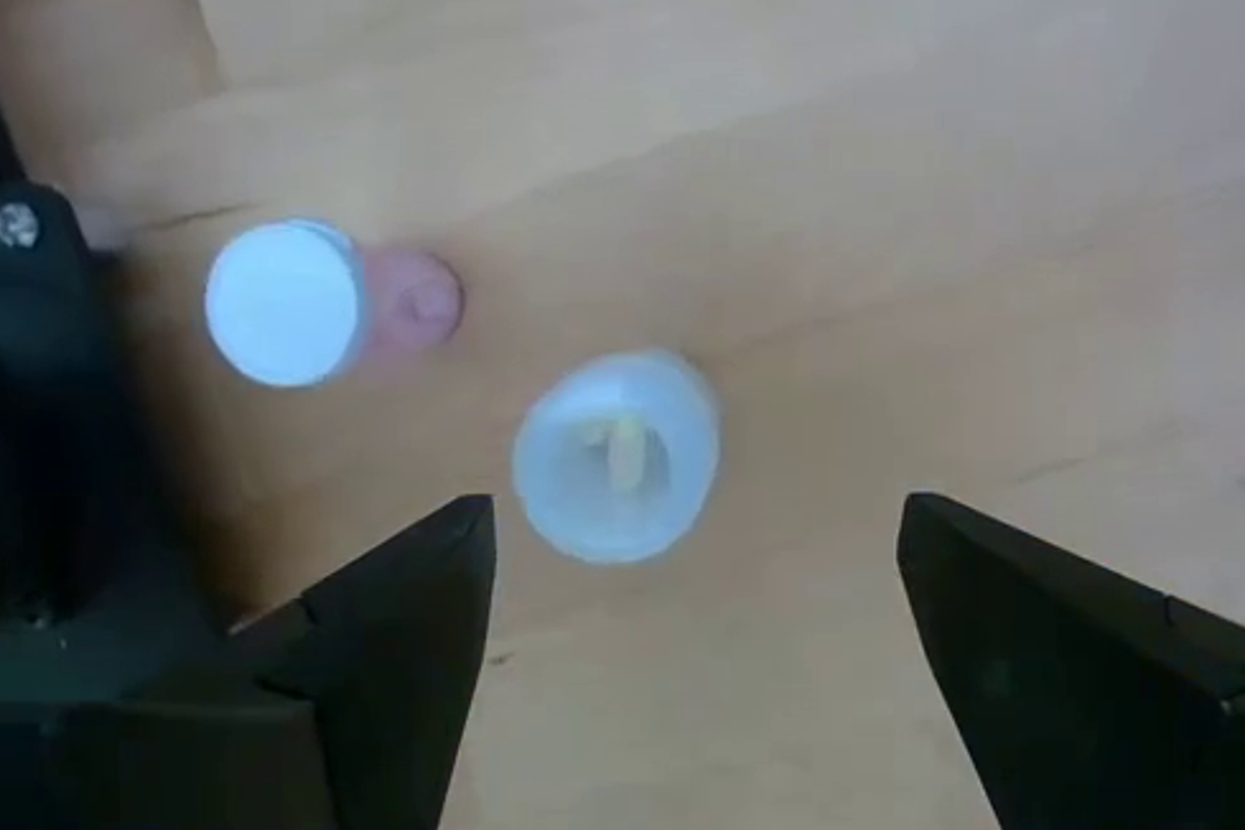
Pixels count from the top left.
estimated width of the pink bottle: 2.5 centimeters
